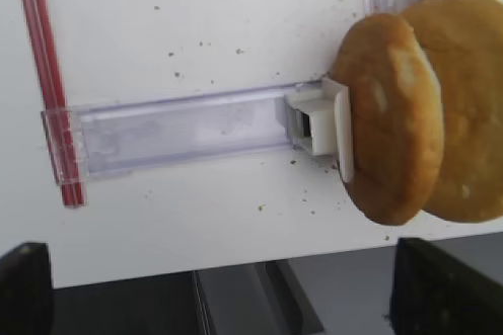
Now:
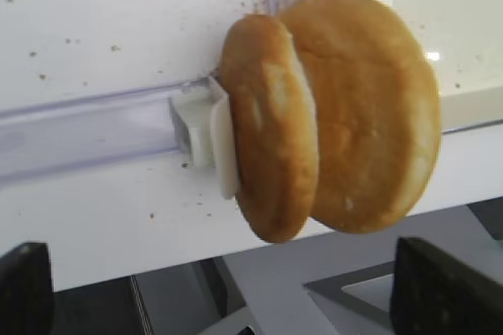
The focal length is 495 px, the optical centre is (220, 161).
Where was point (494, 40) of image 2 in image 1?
out of view
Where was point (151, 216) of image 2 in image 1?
[260, 208]
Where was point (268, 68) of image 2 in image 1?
[394, 52]
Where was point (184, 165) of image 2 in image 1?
[292, 162]
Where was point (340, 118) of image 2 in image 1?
[457, 107]
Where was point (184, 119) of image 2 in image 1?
[303, 111]
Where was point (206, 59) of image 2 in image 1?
[319, 63]
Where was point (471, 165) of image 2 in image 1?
out of view
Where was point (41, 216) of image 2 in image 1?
[163, 200]
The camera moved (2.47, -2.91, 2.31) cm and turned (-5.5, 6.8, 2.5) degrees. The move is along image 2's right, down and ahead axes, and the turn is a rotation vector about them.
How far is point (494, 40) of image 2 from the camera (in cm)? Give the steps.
In image 1: out of view, so can't triangulate
Estimated depth ≈ 25.8 cm
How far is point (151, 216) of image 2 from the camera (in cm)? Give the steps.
In image 1: (260, 208)
Lens distortion: small
With the camera's turn undone = (260, 208) rotated by (5.5, -6.8, -2.5) degrees = (202, 160)
Shift in y = 160 - 216 = -56 px
Pixels from centre = 160 - 161 = -1 px
Depth = (focal length · move down - pixels from centre · move ahead) / shift = (495 · (-2.91) - (-1) · 2.31) / (-56) = (-1440.45 - (-2.31)) / (-56) = -1438.14 / (-56) = 25.7 cm
